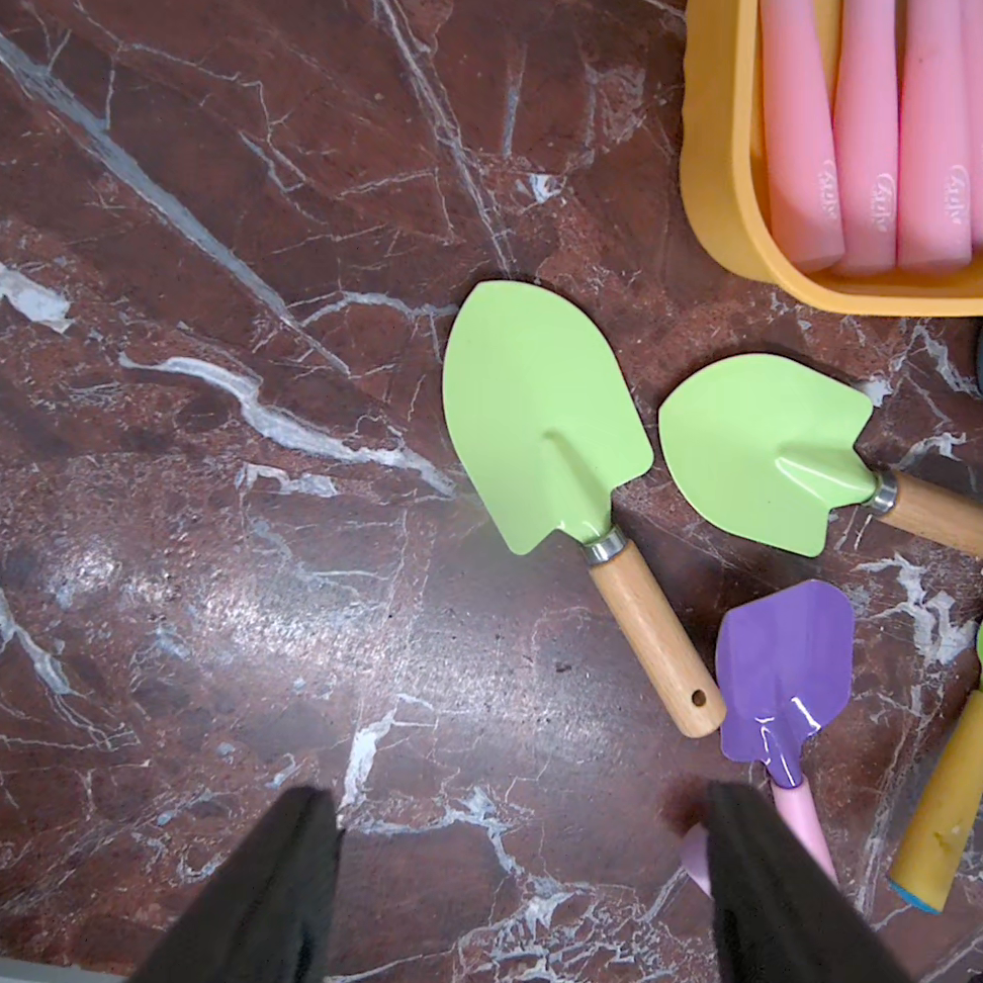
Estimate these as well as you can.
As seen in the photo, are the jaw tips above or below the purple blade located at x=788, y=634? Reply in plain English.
The jaw tips appear below the purple blade located at x=788, y=634 in the photo.

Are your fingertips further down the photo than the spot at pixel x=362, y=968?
No.

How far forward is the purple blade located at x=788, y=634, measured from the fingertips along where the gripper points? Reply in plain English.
Looking down the gripper's axis, the fingertips are behind the purple blade located at x=788, y=634 by 17cm.

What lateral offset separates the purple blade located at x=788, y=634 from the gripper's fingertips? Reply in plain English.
The TCP must translate sideways to align with the purple blade located at x=788, y=634, by 12cm to the right.

